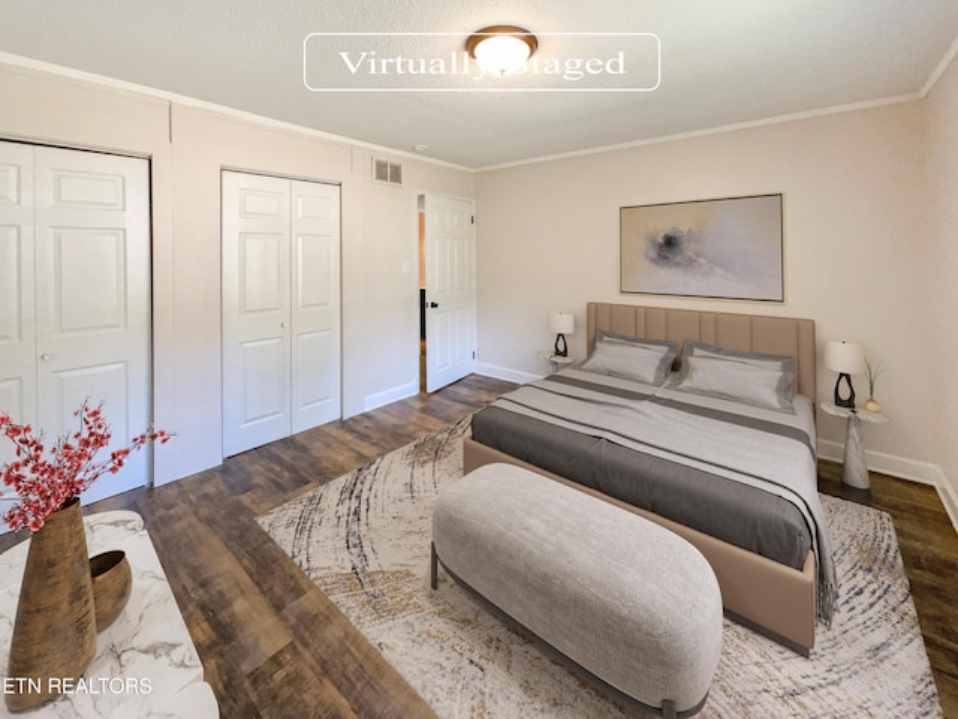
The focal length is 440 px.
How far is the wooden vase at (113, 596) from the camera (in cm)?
115.1
